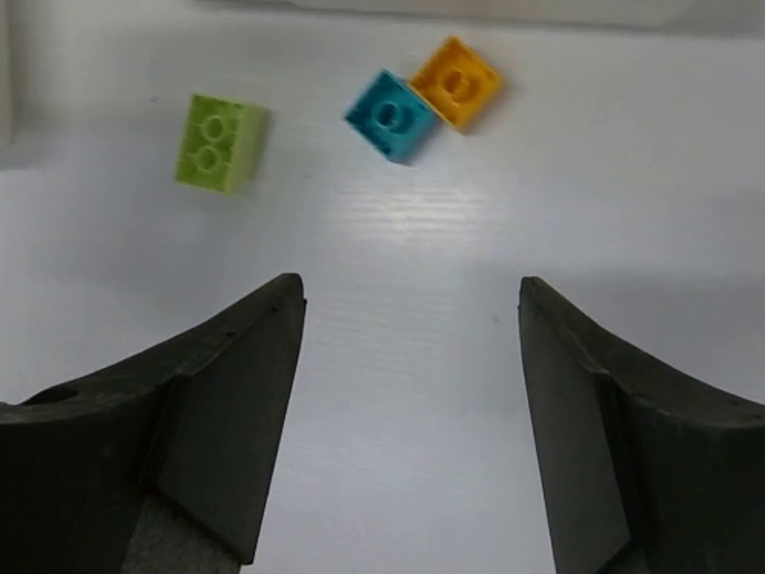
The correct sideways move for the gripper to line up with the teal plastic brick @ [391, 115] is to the left.
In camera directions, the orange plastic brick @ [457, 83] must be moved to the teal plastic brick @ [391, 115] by 0.031 m to the left, 0.014 m down and 0.006 m forward.
